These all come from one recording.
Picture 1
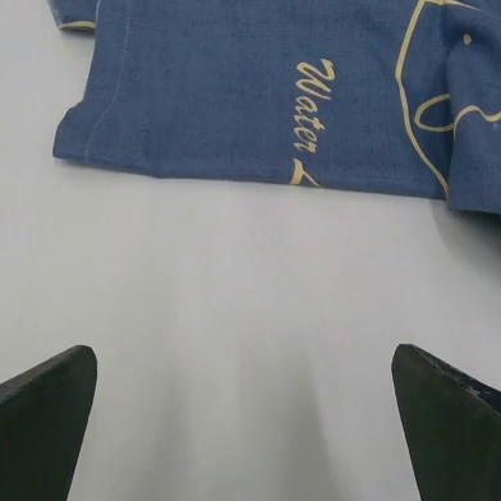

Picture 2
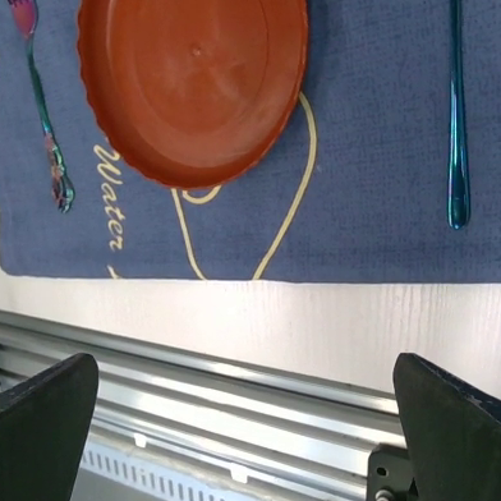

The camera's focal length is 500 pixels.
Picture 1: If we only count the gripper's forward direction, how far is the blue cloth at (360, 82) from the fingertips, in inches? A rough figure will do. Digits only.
9
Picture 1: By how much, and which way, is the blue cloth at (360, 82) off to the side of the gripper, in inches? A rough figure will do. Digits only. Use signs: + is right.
3
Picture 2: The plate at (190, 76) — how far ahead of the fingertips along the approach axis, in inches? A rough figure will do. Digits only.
9
